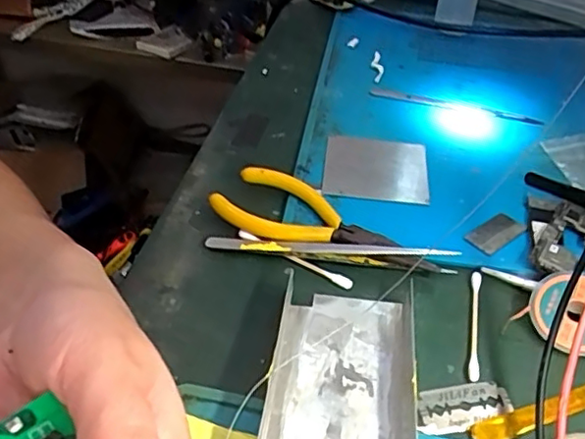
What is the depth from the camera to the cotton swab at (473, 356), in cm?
30.5
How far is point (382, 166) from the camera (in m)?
0.392
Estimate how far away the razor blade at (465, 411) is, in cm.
26.9
